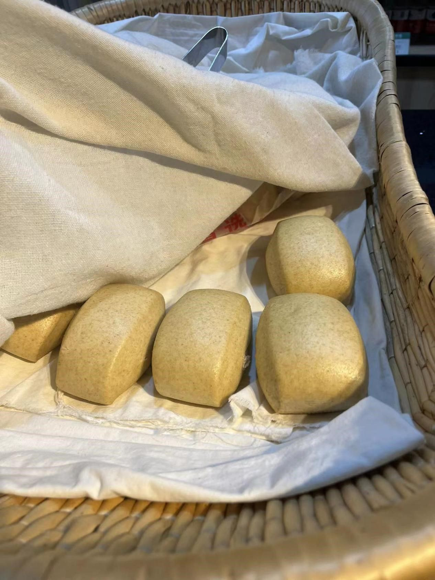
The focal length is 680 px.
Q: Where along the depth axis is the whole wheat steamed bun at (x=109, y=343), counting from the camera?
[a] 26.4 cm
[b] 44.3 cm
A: b
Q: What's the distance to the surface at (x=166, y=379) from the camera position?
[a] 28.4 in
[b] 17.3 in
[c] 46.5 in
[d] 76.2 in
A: b
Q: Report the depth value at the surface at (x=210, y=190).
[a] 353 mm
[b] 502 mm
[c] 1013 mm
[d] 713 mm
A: b
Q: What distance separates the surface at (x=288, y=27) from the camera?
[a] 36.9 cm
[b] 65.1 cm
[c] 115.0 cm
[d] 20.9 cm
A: b
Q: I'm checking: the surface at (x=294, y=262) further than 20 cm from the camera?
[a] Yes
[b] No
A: a
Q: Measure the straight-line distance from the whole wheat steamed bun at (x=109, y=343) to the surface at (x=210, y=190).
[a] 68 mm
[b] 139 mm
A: b
